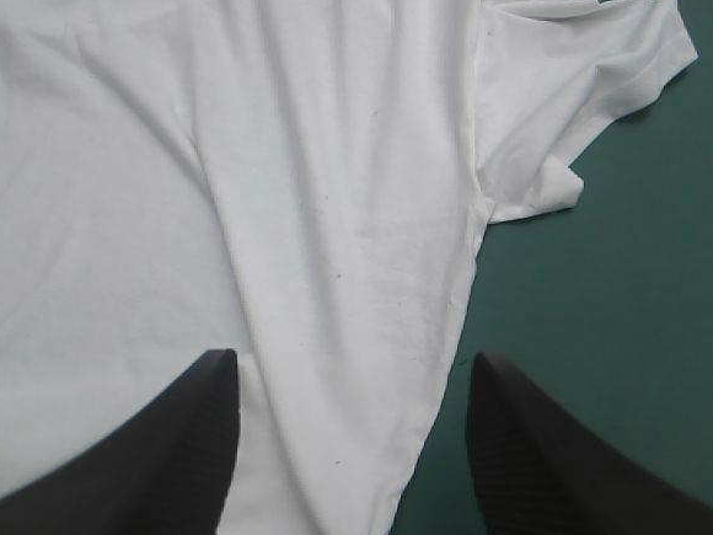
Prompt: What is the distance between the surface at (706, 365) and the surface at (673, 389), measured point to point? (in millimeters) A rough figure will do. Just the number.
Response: 23

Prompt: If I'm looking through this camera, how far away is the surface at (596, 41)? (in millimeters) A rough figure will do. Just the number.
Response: 417

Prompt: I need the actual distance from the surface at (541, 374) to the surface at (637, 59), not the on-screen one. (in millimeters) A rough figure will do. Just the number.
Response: 217

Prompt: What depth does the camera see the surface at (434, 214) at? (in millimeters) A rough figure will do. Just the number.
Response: 388

